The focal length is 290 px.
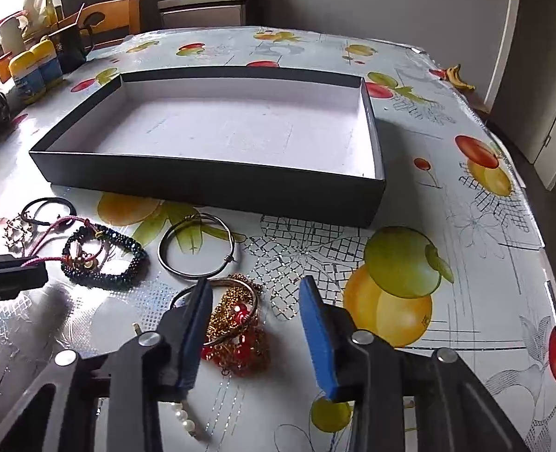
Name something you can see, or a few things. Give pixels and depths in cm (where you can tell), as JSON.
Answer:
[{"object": "black box", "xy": [210, 181], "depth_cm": 17.1}, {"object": "silver bangle", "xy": [196, 252]}, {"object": "pearl hair clip", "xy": [187, 419], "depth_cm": 10.0}]

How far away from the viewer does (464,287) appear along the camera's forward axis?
0.152 metres

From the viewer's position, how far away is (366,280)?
0.517 ft

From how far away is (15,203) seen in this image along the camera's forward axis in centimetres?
19.2

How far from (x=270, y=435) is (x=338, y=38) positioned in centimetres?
66.0

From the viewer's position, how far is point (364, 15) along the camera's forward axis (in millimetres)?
1048

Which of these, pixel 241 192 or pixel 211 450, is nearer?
pixel 211 450

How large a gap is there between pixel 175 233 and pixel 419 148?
0.747 ft

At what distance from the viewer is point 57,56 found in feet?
1.366

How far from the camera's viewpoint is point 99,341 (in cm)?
12.6

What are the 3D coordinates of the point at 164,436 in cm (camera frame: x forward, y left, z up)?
(9.9, 5.0, -9.9)

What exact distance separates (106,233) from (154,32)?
0.683 m

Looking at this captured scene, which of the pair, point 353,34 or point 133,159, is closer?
point 133,159

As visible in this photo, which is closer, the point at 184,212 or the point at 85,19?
the point at 184,212

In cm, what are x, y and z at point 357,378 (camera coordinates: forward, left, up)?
(6.8, -2.2, -4.2)

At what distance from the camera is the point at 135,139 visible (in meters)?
0.245

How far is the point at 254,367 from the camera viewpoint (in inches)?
4.94

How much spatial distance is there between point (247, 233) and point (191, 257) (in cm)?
3.8
